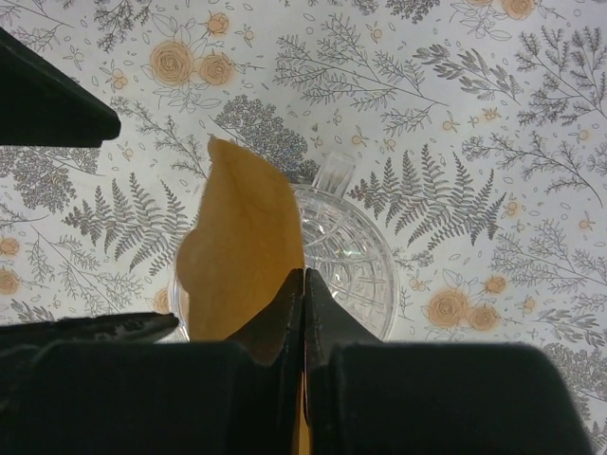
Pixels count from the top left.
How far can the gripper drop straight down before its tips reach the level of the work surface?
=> Roughly 22.5 centimetres.
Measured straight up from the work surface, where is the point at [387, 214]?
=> Roughly 0.0 centimetres.
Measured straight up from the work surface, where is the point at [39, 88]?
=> Roughly 25.8 centimetres.
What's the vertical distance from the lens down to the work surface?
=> Roughly 36.7 centimetres.
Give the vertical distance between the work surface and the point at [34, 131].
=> Roughly 24.8 centimetres.
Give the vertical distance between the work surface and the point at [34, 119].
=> Roughly 25.1 centimetres.
